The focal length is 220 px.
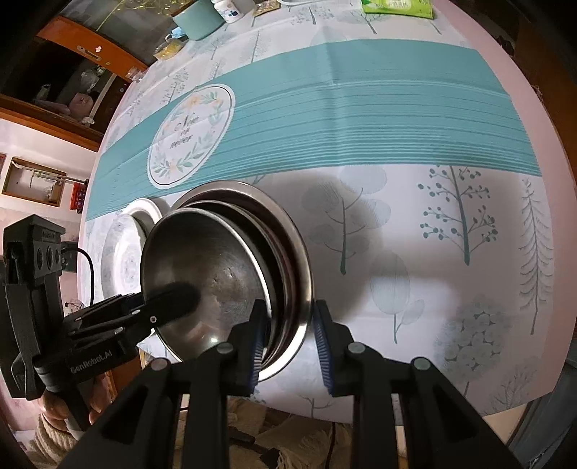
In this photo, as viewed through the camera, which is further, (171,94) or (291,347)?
(171,94)

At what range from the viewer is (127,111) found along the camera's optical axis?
0.455 meters

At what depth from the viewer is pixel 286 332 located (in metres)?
0.119

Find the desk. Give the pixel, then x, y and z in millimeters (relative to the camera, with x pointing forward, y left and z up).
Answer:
(414,224), at (169, -108, 21)

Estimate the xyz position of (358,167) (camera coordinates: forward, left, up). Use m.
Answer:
(0.191, -0.065, 0.077)

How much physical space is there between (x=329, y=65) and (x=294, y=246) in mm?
261

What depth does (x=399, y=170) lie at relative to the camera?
177mm

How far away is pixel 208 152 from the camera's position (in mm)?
266

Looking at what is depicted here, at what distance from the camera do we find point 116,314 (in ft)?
0.492

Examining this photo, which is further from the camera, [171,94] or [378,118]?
[171,94]

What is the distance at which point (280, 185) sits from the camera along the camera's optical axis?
219 mm

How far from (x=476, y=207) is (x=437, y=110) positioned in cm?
11.3

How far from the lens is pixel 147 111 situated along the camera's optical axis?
0.381m

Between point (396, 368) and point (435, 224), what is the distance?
14.5 cm

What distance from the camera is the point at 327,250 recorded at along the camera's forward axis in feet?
0.641

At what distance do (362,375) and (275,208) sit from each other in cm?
10.0

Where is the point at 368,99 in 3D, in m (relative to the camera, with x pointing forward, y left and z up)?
(0.192, -0.088, 0.165)
